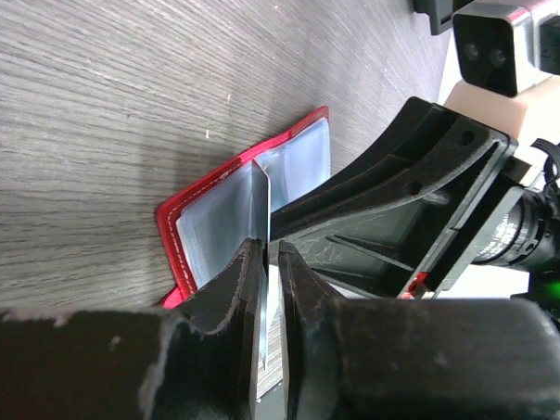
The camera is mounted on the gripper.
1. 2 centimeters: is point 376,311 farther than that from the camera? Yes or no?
yes
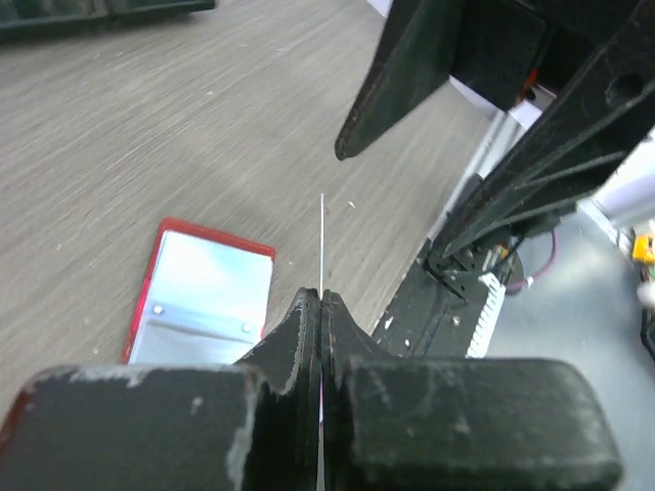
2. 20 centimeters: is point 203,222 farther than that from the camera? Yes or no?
yes
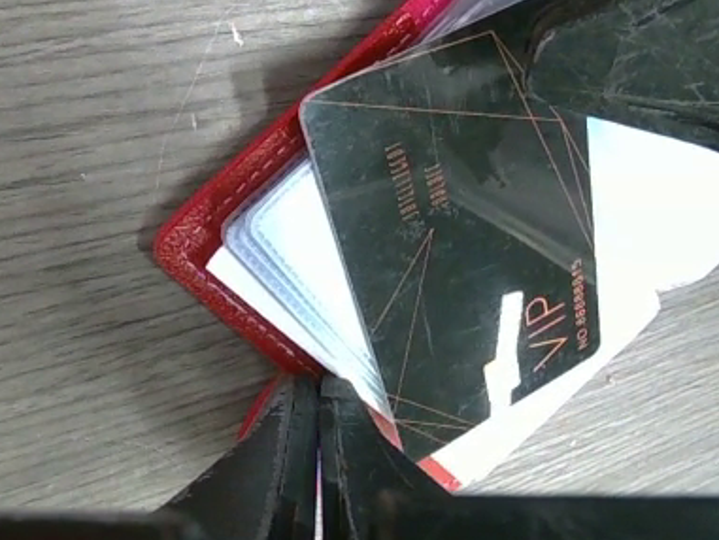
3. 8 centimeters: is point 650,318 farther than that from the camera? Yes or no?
yes
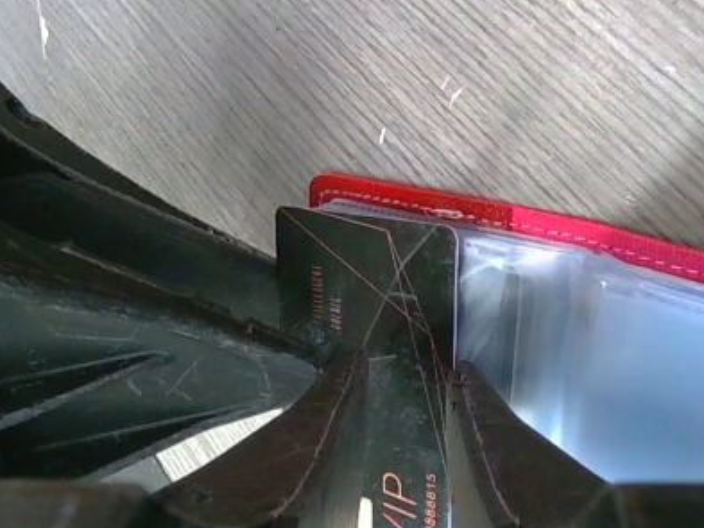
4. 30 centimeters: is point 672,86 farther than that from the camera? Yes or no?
no
